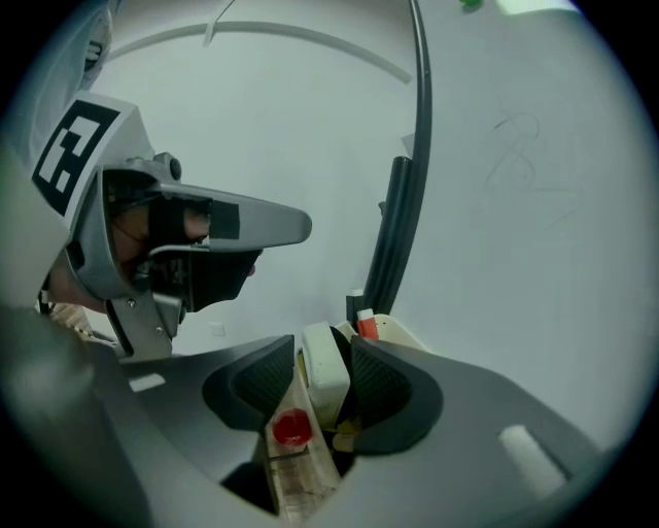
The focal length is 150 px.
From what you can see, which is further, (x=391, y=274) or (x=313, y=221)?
(x=313, y=221)

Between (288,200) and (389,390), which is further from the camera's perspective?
(288,200)

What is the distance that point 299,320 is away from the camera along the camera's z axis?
0.842 metres

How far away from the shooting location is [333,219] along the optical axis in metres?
0.738

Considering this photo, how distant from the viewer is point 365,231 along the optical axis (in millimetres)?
809

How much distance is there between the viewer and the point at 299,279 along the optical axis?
0.775 metres

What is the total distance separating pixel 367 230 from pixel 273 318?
694mm

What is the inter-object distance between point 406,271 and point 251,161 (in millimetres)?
728

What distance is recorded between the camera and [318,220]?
0.720 metres

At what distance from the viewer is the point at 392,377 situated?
0.061 m

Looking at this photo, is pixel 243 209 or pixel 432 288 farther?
pixel 432 288

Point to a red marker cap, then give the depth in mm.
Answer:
(369, 330), 118 mm

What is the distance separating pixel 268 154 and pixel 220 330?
92.3cm

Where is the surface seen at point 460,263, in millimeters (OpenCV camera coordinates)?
(100, 1, 98)

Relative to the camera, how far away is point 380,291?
0.553ft

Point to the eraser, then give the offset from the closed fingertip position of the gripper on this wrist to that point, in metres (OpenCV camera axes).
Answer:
[327, 374], offset (0.006, 0.021, -0.017)

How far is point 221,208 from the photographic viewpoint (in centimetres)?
7.0

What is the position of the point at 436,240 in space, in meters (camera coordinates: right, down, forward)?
(0.091, -0.018, 0.117)

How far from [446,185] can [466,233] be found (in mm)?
45
